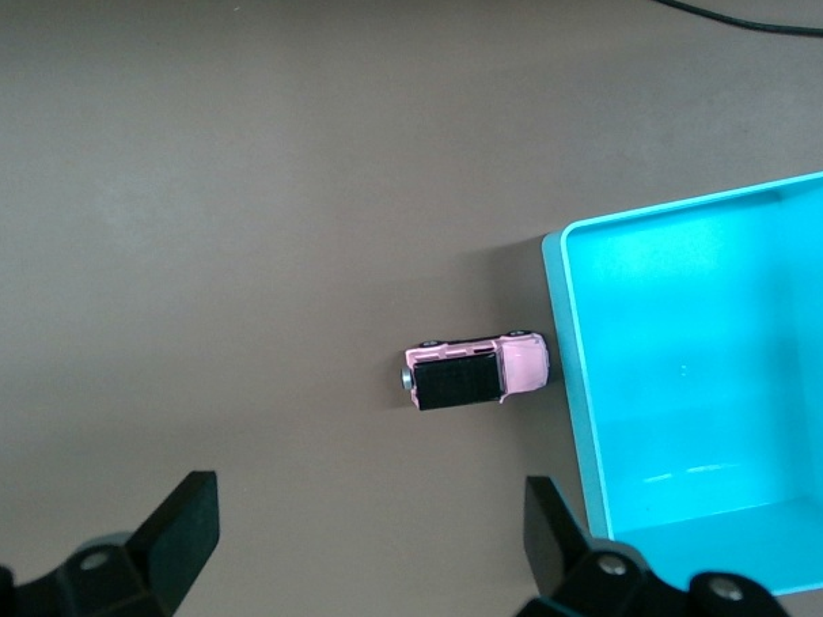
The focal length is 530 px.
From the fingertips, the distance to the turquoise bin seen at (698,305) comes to 43.1 cm.
